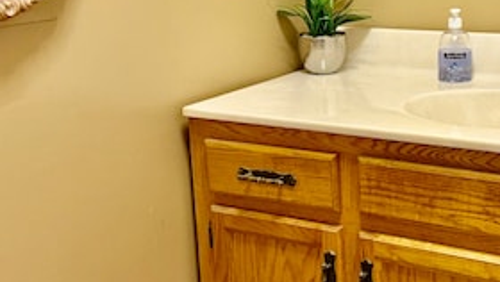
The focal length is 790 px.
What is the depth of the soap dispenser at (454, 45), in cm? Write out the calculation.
Opposite edges: (453, 7), (456, 84)
Real size ≈ 18.2 cm
Apparent size = √((456 - 453)² + (84 - 7)²) = 77 px
Distance from the camera = focal length × real size / apparent size = 790 × 18.2 / 77 = 186.7 cm
